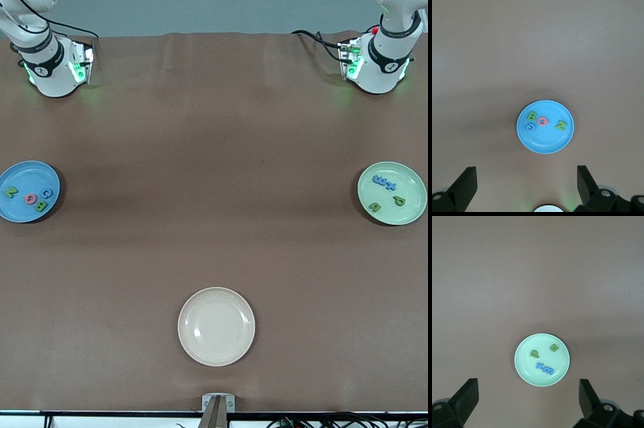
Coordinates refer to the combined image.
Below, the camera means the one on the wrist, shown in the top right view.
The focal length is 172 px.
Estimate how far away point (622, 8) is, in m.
0.514
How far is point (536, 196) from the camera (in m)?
0.689
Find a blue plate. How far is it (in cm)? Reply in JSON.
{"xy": [546, 143], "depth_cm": 62.3}
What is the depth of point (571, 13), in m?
0.518
